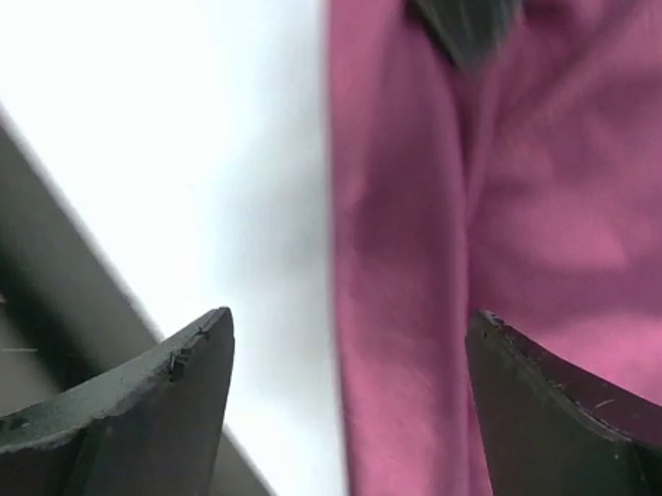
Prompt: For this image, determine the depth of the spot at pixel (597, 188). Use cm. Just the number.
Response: 19.0

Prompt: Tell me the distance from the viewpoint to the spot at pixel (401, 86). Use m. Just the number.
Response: 0.182

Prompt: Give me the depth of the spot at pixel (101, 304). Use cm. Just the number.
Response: 19.7

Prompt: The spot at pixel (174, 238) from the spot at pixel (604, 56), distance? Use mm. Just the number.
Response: 153

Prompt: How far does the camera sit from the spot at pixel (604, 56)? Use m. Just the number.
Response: 0.182

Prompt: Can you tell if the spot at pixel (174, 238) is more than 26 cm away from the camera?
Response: No.

